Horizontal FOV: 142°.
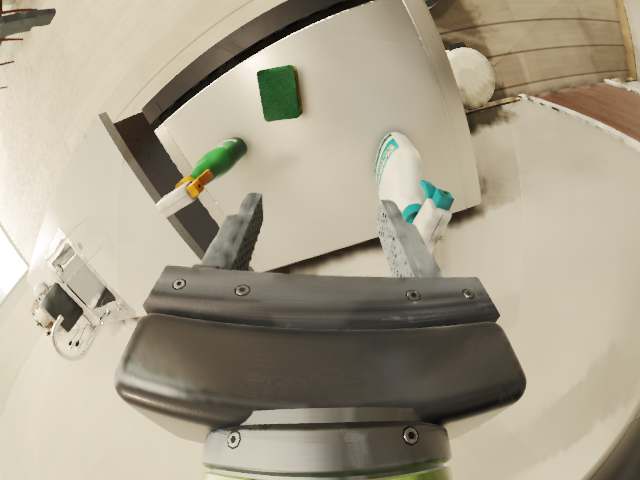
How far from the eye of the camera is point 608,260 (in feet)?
0.844

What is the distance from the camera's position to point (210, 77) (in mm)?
402

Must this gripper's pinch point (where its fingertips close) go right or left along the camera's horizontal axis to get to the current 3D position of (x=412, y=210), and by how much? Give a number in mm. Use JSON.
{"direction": "right", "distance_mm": 104}

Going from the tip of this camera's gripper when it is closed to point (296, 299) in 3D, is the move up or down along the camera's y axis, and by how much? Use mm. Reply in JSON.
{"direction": "down", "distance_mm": 36}

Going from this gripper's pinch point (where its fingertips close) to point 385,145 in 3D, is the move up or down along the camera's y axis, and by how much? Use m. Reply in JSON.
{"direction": "up", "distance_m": 0.139}

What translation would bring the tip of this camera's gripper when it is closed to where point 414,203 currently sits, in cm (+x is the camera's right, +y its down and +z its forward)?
(11.0, -2.3, 12.4)

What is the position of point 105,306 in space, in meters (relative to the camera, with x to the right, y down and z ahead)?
(-1.067, 0.331, 0.943)

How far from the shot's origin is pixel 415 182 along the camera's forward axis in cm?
32.0

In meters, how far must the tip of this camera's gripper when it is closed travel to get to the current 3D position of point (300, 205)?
0.390

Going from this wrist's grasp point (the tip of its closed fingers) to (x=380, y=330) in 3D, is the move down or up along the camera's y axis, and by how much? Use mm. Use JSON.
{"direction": "down", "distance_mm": 43}

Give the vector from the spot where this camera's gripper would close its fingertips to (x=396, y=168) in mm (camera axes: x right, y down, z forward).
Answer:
(107, -81, 180)

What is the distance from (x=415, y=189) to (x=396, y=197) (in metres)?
0.028

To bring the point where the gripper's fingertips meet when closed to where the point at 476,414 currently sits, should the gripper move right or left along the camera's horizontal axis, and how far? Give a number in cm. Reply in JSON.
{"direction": "right", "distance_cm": 3.8}

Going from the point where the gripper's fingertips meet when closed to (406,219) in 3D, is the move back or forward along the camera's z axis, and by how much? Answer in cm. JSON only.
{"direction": "forward", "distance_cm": 11.8}

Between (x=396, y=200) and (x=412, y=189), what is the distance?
1.03 inches

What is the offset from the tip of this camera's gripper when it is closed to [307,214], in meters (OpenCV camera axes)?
(-0.028, -0.036, 0.396)

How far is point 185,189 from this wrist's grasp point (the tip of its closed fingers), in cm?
21.4

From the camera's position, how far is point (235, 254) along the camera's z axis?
10.5 centimetres

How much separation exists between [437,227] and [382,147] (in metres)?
0.238

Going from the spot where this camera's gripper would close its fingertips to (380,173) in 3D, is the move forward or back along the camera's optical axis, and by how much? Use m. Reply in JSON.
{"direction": "forward", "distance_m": 0.234}
